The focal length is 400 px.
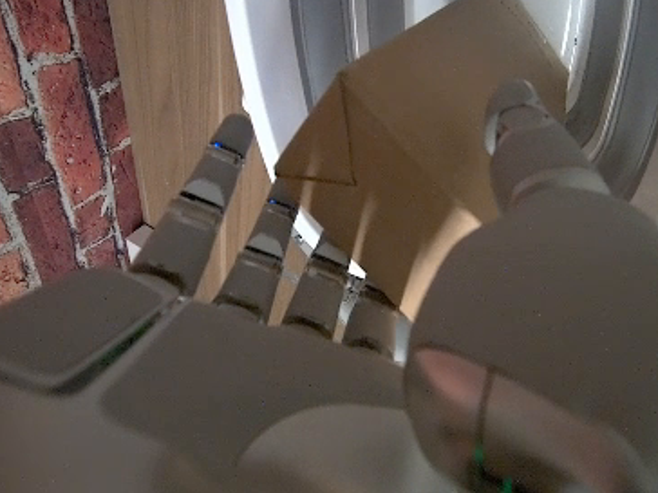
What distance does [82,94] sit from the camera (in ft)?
1.751

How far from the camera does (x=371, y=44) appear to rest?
0.303 meters

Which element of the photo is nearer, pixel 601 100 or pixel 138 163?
pixel 601 100

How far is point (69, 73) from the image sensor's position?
1.664 feet

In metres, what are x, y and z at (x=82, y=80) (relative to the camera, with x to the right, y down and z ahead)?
(-0.307, -0.194, 0.525)

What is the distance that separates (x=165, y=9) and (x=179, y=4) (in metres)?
0.026

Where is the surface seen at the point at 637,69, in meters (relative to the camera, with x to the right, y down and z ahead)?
(0.169, -0.089, 0.204)

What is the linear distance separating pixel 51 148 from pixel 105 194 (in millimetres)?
118

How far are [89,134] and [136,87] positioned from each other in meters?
0.086

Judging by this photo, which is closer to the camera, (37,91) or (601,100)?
(601,100)

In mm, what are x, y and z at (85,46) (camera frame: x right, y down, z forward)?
(-298, -230, 514)

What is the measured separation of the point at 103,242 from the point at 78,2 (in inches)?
13.37

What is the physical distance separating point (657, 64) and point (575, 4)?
0.447 ft

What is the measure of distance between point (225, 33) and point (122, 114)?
0.786ft

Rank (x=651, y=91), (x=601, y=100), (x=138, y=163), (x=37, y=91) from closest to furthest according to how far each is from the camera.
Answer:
(x=651, y=91) < (x=601, y=100) < (x=37, y=91) < (x=138, y=163)

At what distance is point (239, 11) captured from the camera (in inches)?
8.40

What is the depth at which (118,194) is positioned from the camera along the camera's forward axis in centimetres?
67.1

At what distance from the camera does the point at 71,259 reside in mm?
650

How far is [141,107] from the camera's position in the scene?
0.587 m

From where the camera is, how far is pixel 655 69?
0.619ft

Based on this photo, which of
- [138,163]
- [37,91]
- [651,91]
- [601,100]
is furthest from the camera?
[138,163]

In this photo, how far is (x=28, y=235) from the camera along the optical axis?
56.6cm
